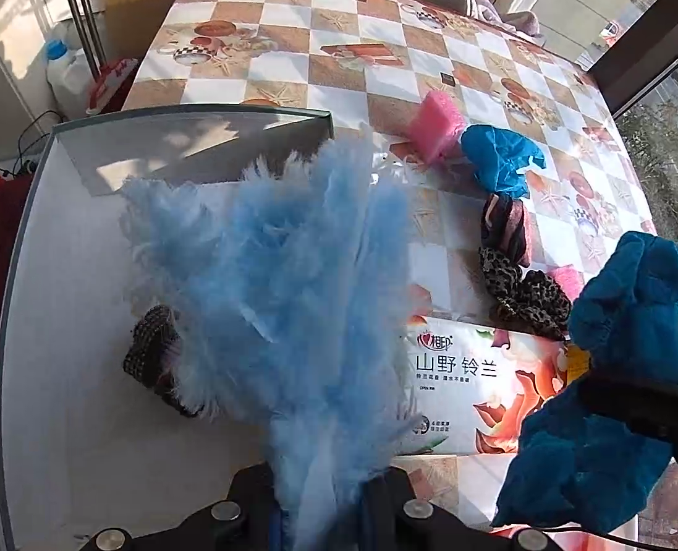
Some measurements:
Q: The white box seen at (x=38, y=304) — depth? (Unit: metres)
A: About 0.195 metres.
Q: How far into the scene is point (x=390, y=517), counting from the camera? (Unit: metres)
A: About 0.071 metres.
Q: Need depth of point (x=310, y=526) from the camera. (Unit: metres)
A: About 0.072 metres.
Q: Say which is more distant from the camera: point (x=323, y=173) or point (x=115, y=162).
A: Point (x=115, y=162).
